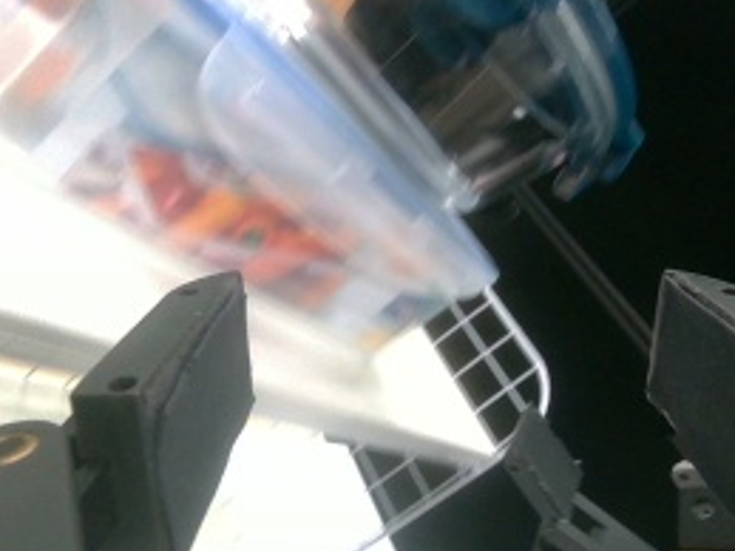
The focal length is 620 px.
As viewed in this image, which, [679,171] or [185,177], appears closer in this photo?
[185,177]

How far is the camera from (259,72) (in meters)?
0.144

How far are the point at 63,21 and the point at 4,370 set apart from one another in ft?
0.912

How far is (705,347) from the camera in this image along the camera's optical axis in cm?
8.5

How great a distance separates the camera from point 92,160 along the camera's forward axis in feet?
0.493

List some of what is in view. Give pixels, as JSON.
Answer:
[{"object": "blurred clear container", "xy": [259, 174]}]

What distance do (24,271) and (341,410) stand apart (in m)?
0.119

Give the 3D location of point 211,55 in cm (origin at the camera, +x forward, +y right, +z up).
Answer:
(13.6, -3.4, 4.8)

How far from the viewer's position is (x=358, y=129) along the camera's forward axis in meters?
0.173

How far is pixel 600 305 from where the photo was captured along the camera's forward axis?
1.259 m

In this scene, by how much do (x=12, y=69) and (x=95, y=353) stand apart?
71 millimetres

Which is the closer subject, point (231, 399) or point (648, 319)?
point (231, 399)

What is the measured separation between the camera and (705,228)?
46.22 inches

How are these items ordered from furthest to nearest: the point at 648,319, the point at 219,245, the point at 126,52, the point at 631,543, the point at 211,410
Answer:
the point at 648,319 → the point at 631,543 → the point at 219,245 → the point at 126,52 → the point at 211,410

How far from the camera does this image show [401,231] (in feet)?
0.678

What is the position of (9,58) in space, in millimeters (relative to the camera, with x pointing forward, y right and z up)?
(150, -85, 52)

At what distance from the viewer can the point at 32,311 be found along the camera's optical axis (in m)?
0.130

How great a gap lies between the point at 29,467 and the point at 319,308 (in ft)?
0.549
